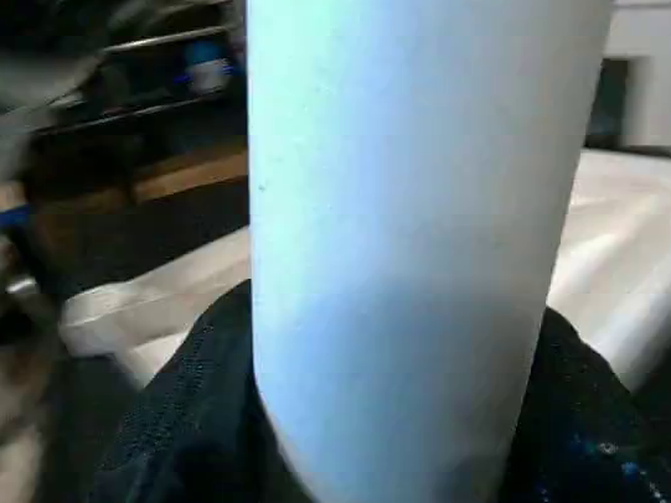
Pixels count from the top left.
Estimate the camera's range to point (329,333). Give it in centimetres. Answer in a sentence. Measured from the camera, point (329,333) is 6.2cm away.
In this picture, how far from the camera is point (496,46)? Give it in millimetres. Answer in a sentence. The distance between the lens and point (496,46) is 49mm.
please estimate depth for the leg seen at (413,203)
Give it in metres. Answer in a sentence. The depth of the leg seen at (413,203) is 0.055m.
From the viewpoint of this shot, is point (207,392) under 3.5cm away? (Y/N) N
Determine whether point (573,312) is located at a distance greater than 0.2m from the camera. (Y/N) Y
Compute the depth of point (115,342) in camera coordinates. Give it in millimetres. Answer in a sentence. Along the camera's viewing axis, point (115,342) is 381mm out.
